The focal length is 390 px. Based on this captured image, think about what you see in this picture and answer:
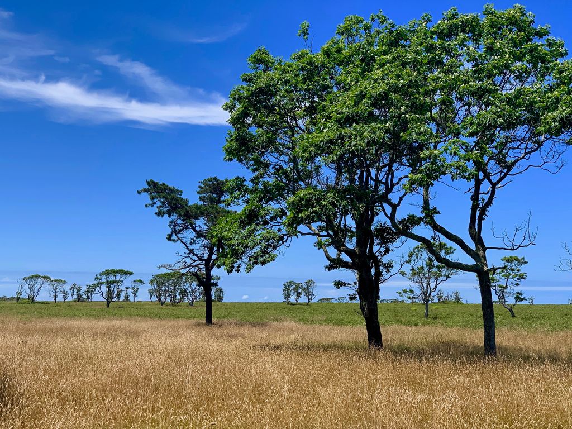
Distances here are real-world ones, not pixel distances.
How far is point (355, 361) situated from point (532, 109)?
10705 millimetres

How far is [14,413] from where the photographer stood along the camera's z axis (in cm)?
671

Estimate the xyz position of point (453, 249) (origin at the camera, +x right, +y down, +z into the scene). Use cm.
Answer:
(1891, 395, 4462)

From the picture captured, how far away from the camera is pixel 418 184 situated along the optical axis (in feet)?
42.5

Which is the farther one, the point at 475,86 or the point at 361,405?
the point at 475,86

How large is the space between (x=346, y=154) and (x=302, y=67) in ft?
18.4

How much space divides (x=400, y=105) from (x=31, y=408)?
12.9 metres

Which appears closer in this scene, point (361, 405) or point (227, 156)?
point (361, 405)

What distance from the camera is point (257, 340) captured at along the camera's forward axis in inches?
801

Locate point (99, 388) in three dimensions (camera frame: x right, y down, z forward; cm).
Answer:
(-397, 371, 842)

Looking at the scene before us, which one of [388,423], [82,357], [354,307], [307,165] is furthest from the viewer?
[354,307]

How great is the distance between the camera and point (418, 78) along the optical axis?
45.8ft

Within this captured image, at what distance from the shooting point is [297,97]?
17.6m

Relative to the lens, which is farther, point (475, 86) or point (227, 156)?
point (227, 156)

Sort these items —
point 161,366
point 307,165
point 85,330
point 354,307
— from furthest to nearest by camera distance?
point 354,307 > point 85,330 > point 307,165 > point 161,366

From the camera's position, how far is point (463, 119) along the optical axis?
15.0 metres

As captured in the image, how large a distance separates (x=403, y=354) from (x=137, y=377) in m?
8.65

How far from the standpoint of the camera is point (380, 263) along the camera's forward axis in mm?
18750

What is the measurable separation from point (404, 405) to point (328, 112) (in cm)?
1093

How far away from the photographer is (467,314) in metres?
48.2

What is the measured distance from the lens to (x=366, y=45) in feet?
57.0

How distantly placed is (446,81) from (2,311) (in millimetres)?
61351

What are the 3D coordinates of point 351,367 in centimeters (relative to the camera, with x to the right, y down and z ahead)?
(182, 423, 1092)
